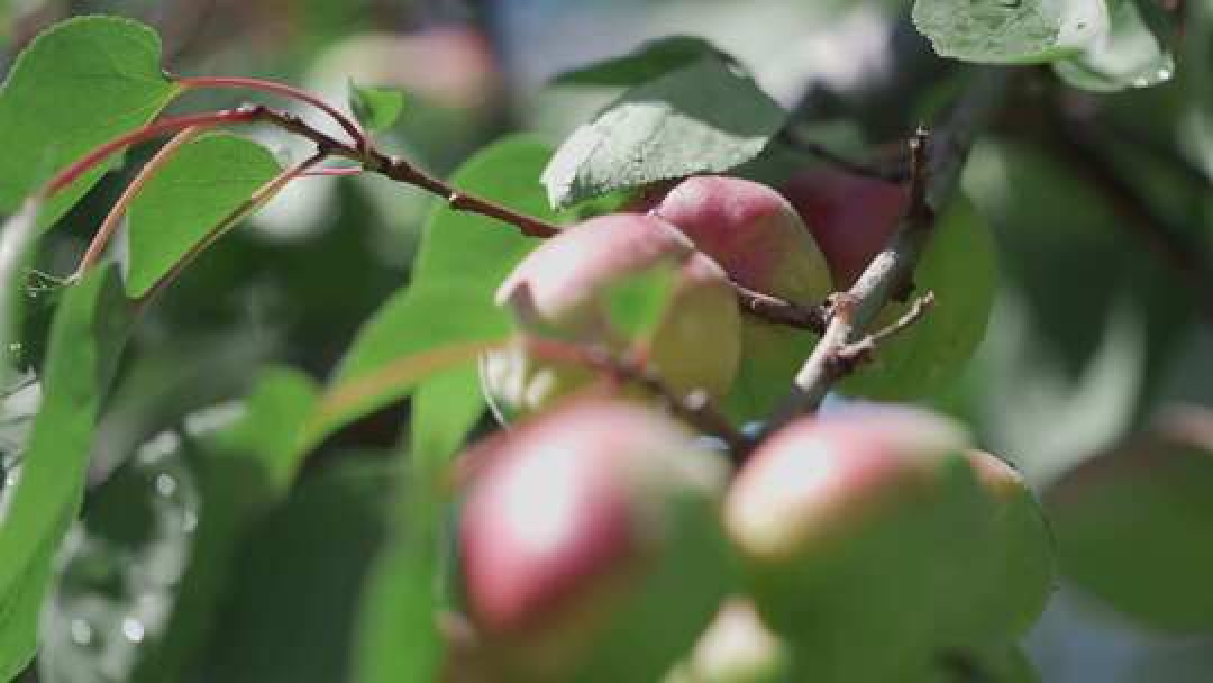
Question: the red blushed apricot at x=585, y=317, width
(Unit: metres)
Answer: I'd estimate 0.036 m.

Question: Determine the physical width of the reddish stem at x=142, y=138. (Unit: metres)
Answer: 0.002 m, roughly.

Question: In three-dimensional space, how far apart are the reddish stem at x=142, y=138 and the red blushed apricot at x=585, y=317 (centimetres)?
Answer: My estimate is 9.2 cm.

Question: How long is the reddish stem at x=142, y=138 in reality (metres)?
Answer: That's around 0.036 m.

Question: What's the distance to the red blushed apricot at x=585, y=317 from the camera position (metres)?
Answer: 0.418 m, roughly.

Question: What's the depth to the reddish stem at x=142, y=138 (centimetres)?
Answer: 47.1 cm, roughly.

